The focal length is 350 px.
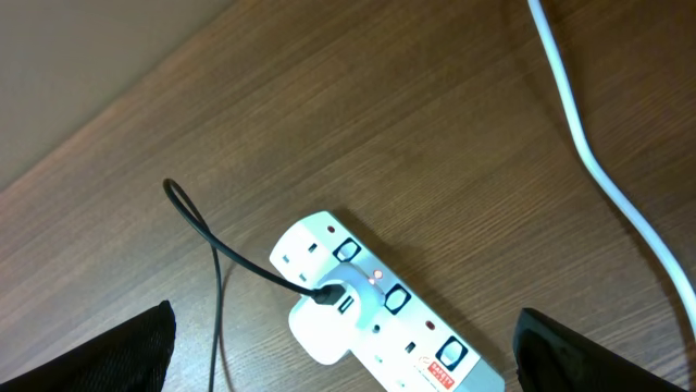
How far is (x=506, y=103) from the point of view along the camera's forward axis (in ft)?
0.98

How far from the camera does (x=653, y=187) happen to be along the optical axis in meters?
0.26

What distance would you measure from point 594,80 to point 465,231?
0.527 ft

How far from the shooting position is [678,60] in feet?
0.88

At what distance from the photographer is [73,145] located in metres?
0.44

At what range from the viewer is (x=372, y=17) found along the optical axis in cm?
35.6

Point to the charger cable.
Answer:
(216, 244)

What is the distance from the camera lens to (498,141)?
11.61 inches

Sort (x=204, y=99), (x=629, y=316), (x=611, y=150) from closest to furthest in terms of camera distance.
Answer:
(x=629, y=316)
(x=611, y=150)
(x=204, y=99)

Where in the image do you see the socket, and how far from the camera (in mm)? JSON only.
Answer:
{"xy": [419, 328], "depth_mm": 259}

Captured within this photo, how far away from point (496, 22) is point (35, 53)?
1.505 feet

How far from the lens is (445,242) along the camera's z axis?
11.41 inches

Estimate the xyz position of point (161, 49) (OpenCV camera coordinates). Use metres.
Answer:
(-0.223, -0.177, 0.426)

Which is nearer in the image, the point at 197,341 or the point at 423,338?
the point at 423,338

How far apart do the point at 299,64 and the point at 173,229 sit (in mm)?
218

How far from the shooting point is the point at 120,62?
415 millimetres

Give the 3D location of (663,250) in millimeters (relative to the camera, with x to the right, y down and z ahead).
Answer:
(221, 39, 242)

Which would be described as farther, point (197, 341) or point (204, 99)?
point (204, 99)

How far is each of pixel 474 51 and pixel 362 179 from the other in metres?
0.15
